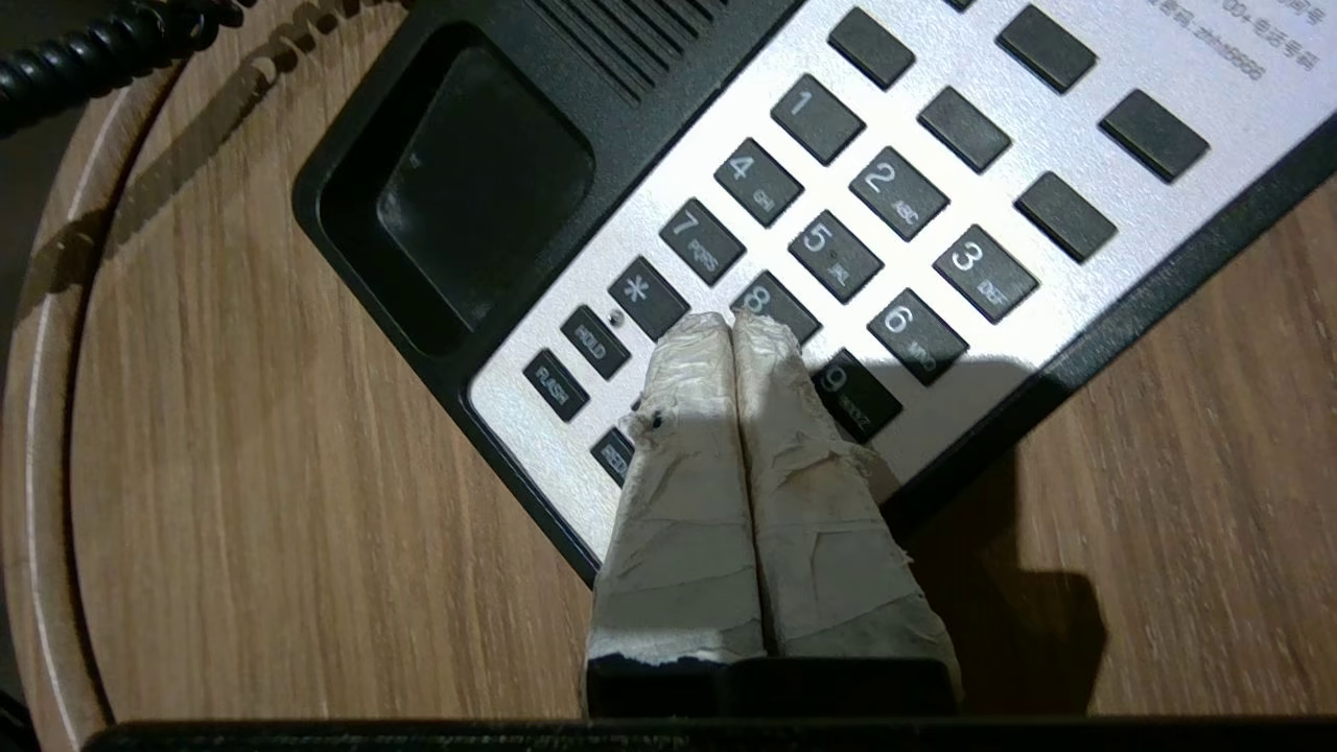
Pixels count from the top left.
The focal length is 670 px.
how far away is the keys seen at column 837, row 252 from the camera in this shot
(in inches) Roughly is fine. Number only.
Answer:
5
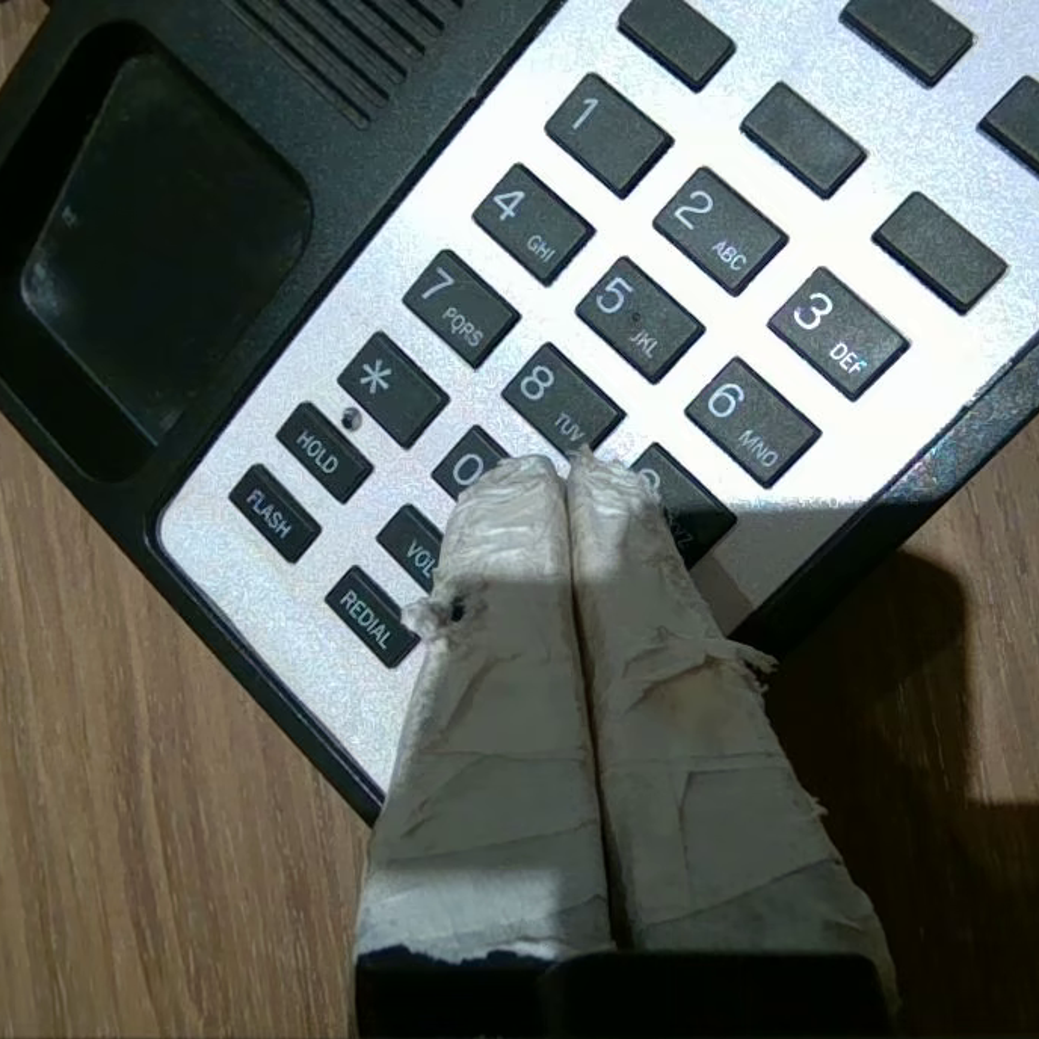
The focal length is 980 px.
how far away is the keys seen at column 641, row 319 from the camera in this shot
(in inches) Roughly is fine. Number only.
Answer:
5
